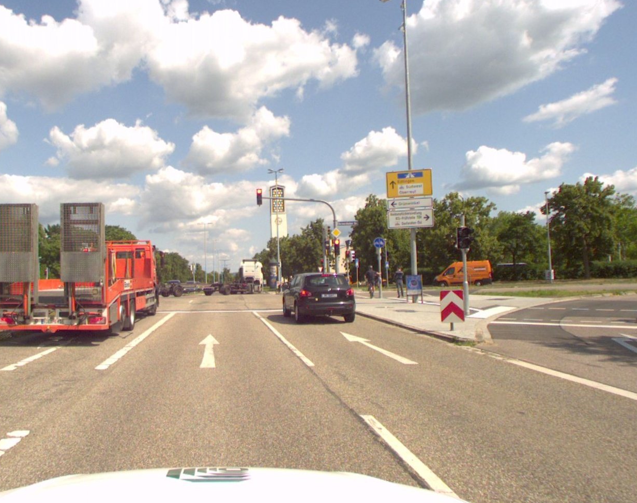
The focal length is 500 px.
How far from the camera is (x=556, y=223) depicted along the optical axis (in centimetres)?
5592

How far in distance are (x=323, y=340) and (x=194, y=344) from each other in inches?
117

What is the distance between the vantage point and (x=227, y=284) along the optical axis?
47.1 metres

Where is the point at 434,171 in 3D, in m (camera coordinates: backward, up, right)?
(-24.09, 3.41, 4.69)

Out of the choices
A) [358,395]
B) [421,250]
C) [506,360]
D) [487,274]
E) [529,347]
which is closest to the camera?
[358,395]

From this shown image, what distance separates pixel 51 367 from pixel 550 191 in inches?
2095

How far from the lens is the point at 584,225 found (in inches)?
2107

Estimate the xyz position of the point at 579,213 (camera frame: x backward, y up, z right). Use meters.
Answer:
(-54.65, 3.31, 23.36)

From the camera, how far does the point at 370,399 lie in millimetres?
6200

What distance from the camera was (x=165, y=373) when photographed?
7500mm

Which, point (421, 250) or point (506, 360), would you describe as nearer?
point (506, 360)

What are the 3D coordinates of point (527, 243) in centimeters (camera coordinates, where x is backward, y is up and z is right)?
(-6051, 62, 2113)

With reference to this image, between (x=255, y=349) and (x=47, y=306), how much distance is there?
15.1ft

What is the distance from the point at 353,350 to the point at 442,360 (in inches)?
66.7

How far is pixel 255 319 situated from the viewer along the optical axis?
57.1 ft

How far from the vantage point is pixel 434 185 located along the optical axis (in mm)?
23933

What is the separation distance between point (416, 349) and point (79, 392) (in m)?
6.67

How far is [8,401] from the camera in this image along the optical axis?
5451 millimetres

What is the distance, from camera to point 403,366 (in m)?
8.57

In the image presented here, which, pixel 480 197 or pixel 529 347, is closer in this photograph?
pixel 529 347

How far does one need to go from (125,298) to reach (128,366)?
16.5 ft

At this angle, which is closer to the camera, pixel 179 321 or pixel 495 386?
pixel 495 386

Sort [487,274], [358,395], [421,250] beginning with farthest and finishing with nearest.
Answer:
1. [421,250]
2. [487,274]
3. [358,395]
